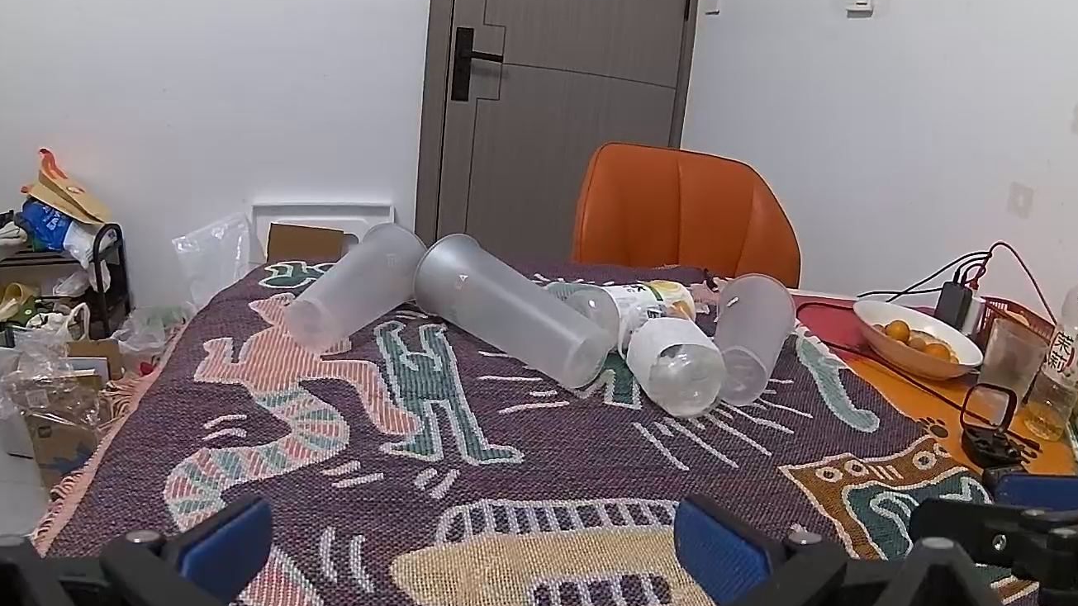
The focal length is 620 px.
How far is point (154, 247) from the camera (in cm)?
176.4
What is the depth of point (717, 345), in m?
0.497
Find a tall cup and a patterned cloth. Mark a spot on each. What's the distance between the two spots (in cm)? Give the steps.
Tall cup: pixel (512, 324), depth ≈ 50.9 cm
Patterned cloth: pixel (401, 464), depth ≈ 38.2 cm
Offset in the image plane ≈ 12.2 cm
Depth offset = 50.9 - 38.2 = 12.7 cm
Total distance = √(offset in the image plane² + depth offset²) = √(12.2² + 12.7²) = 17.6 cm
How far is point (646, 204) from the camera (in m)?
1.022
